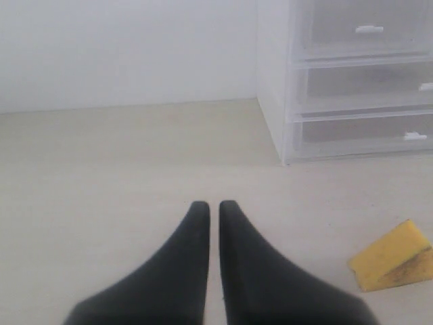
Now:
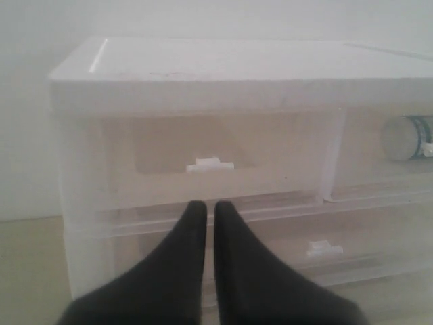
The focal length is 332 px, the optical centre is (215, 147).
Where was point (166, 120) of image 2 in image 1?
out of view
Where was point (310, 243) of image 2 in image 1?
[421, 86]
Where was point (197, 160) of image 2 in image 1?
[361, 25]
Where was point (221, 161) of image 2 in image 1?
[375, 26]
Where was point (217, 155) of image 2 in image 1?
[373, 23]
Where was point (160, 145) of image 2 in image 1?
[342, 15]
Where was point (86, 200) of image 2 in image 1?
[298, 47]
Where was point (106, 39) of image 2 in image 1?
out of view
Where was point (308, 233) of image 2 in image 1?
[420, 79]
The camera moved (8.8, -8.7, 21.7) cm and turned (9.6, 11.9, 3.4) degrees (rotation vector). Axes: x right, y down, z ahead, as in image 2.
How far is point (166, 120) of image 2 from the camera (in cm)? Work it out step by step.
Same point in image 1: out of view, so can't triangulate
Depth by eye ≈ 20.2 cm
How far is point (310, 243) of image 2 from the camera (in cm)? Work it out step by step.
Same point in image 1: (421, 86)
Lens distortion: small
Without the rotation = (421, 86) rotated by (-9.6, -11.9, -3.4) degrees = (331, 137)
Shift in y = 137 − 243 = -106 px
Pixels from centre = 137 − 147 = -10 px
Depth = (focal length × move down − pixels from centre × move ahead) ÷ shift = (332 × (-8.7) − (-10) × 21.7) ÷ (-106) = (-2888.4 − (-217)) ÷ (-106) = -2671.4 ÷ (-106) = 25.2 cm
